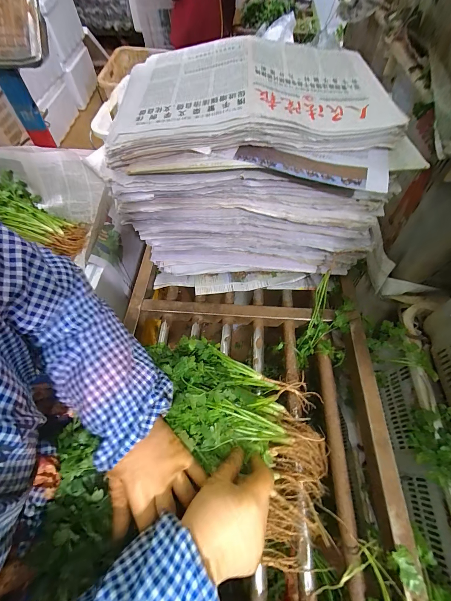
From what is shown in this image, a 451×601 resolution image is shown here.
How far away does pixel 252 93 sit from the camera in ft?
1.217

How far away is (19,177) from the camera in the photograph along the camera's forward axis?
0.722 m

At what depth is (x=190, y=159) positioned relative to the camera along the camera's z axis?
0.357m

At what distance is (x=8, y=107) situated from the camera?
1.320 m

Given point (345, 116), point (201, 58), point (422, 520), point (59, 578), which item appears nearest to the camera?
point (59, 578)

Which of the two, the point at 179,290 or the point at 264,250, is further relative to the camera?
the point at 179,290

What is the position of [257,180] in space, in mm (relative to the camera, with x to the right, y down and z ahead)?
(44, -166, 364)

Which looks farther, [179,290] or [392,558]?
[179,290]

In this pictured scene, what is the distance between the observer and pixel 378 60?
2.936 feet

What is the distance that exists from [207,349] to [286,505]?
234mm

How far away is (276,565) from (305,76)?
695 mm

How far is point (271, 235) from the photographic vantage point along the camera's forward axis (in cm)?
44.3

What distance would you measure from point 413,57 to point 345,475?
33.46 inches

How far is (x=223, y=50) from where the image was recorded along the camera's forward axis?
0.471m

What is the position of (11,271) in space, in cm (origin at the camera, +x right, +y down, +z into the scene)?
(-19.8, -2.6, 24.4)

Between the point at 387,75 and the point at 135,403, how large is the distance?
1038 mm

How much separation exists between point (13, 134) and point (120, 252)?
1.453 m

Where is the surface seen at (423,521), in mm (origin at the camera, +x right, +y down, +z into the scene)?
(409, 457, 546)

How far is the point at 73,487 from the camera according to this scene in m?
0.335

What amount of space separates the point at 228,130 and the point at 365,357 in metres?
0.418

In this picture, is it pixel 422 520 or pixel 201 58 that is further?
pixel 422 520

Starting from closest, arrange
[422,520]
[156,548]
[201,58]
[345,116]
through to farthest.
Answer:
[156,548] → [345,116] → [201,58] → [422,520]

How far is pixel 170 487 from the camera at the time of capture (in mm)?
312
